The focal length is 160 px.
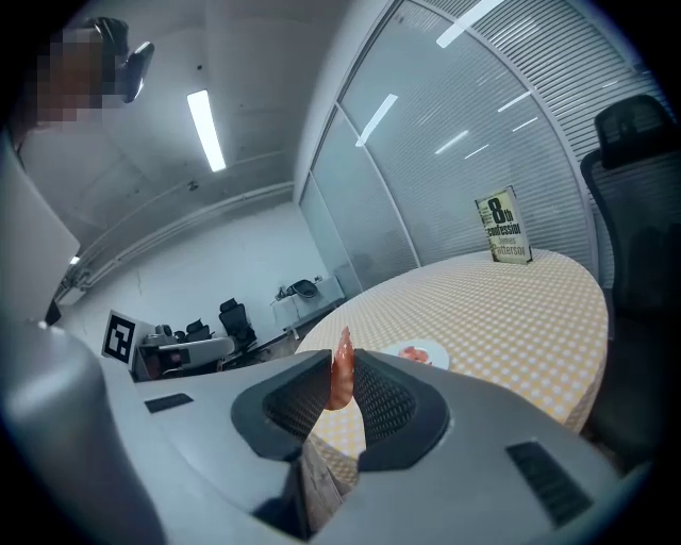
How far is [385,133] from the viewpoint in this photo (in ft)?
3.04

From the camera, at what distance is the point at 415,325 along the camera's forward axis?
1.303 feet

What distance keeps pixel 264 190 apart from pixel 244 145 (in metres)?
0.89

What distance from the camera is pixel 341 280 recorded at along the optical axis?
2717mm

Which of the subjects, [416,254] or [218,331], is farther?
[218,331]

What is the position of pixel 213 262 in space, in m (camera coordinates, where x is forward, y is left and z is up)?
(2.567, 2.435, 0.171)

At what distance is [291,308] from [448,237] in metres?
2.38

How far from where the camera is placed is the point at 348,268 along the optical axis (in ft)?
7.55

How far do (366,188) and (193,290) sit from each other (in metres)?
3.38

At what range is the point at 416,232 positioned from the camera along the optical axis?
1111mm

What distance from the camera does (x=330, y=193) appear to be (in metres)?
1.91

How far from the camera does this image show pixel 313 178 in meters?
2.11

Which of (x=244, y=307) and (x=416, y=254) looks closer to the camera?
(x=416, y=254)

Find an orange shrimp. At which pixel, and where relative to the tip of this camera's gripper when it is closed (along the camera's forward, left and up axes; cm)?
(342, 368), offset (-0.5, -0.7, -1.4)

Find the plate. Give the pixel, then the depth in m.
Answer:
(422, 352), 0.277 m

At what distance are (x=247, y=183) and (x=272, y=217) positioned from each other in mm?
878

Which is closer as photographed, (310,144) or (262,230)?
(310,144)

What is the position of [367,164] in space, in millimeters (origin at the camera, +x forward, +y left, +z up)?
(1211, -215, 907)

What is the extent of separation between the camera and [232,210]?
2758mm
